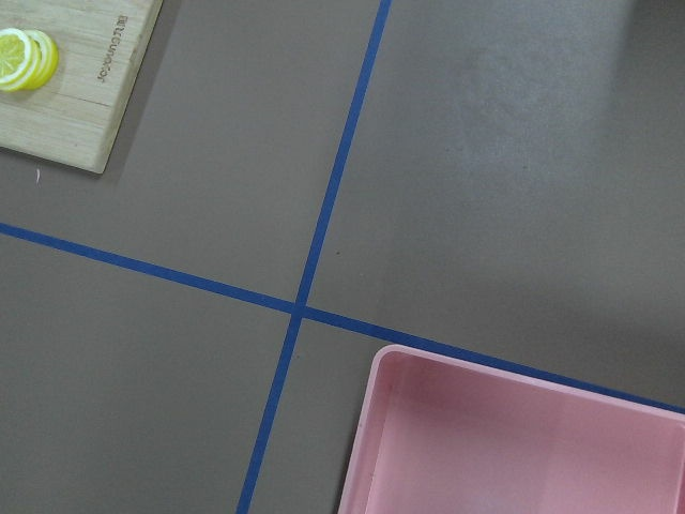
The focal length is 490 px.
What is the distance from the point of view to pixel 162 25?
0.50 meters

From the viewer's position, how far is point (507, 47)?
43.4 cm

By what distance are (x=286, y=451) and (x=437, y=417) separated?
0.13m

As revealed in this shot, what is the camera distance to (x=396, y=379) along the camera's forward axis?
0.41 meters

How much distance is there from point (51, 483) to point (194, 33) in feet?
1.47

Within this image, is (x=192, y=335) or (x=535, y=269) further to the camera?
(x=192, y=335)

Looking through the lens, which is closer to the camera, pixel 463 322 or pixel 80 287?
pixel 463 322

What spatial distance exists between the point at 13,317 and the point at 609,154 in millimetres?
568

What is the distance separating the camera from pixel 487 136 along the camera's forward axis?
427 mm

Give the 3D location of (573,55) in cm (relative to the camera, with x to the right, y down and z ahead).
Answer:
(19.7, -17.2, 42.4)

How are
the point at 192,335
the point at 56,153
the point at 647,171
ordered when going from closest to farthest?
the point at 647,171 → the point at 192,335 → the point at 56,153

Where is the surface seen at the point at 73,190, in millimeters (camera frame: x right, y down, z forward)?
(-269, -65, 492)

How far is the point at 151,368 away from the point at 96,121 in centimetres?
24.3

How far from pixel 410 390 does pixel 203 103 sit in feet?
1.08

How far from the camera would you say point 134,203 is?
477mm

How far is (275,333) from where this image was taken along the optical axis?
43.7cm

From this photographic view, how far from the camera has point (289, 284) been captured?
17.34 inches

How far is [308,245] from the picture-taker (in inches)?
17.39

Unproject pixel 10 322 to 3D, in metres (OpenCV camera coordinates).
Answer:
(-0.328, 0.066, 0.485)

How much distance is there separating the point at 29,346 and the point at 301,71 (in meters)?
0.37

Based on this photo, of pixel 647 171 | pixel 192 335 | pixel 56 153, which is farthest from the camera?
pixel 56 153

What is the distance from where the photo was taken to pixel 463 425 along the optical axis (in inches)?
15.65

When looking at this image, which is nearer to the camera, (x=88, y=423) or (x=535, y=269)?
(x=535, y=269)
